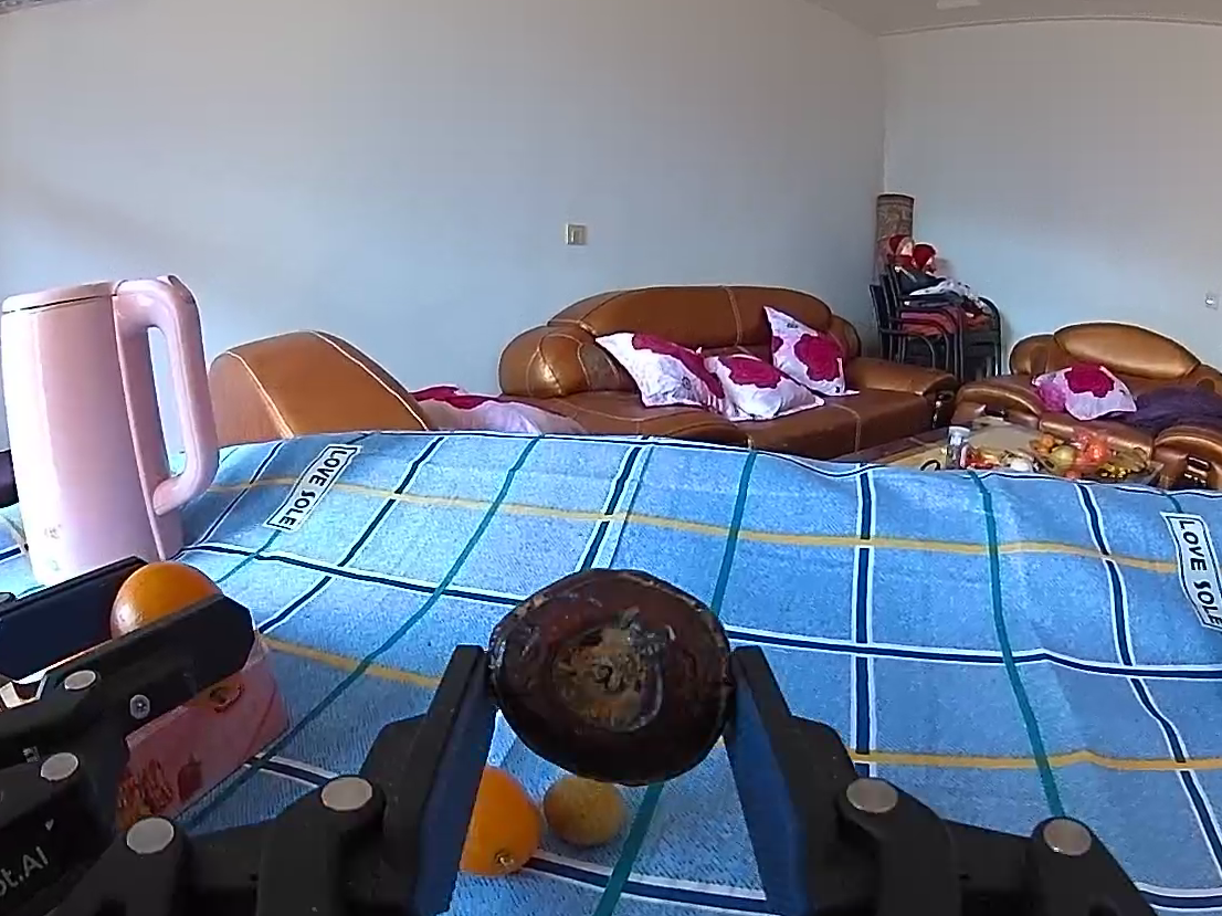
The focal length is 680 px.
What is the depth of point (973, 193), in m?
3.514
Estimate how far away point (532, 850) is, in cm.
19.0
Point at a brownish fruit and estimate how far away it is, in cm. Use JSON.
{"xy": [585, 811], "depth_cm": 20.3}
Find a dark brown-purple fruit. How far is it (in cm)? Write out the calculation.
Pixel: (609, 672)
Endpoints: (491, 677), (728, 677)
Span in the image = 728 − 491 = 237 px
Physical span ≈ 3.9 cm
Depth = focal length × physical span / span in the image = 680 × 3.9 / 237 = 11.2 cm
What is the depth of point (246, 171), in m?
1.926
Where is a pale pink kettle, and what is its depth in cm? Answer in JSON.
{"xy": [99, 492], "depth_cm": 38.2}
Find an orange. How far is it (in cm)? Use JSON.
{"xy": [505, 817], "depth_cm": 19.0}
